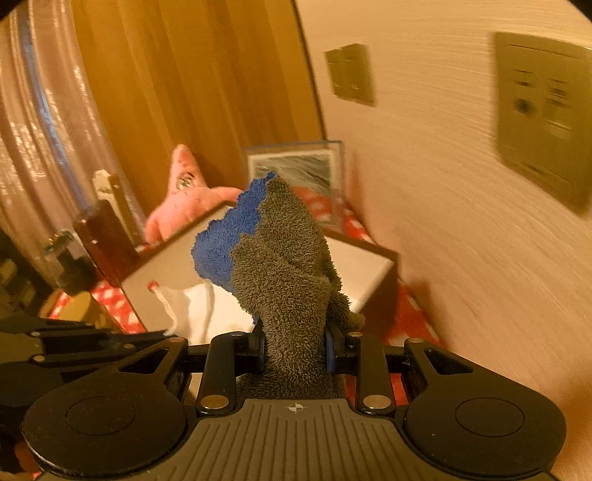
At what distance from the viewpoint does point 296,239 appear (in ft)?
0.461

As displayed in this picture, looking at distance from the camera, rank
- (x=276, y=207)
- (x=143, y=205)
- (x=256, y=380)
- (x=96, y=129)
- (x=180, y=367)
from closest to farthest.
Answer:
(x=180, y=367) → (x=256, y=380) → (x=276, y=207) → (x=143, y=205) → (x=96, y=129)

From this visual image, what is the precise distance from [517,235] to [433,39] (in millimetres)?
173

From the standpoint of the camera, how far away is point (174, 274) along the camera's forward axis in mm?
459

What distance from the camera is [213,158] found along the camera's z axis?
2.010 ft

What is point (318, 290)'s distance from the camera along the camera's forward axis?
120 mm

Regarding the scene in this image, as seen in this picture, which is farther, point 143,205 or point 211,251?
point 143,205

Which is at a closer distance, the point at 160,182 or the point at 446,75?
the point at 446,75

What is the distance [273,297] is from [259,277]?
12mm

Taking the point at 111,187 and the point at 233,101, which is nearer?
the point at 233,101

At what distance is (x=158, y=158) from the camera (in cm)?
58.0

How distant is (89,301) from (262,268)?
0.355 metres

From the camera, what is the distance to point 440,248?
0.280 m

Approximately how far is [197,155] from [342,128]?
1.125 ft

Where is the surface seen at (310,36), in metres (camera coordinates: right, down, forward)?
(0.033, -0.461, 0.444)

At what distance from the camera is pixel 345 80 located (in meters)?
0.372

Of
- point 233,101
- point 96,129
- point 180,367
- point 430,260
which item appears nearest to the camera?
point 180,367

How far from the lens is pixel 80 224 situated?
479mm

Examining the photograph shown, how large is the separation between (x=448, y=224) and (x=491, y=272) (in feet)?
0.242

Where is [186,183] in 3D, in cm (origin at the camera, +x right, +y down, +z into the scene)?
(-23.7, -15.9, 56.0)

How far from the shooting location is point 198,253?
0.586ft

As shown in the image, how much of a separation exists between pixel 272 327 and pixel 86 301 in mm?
371

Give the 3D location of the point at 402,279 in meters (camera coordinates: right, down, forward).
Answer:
(0.170, 0.037, 0.414)
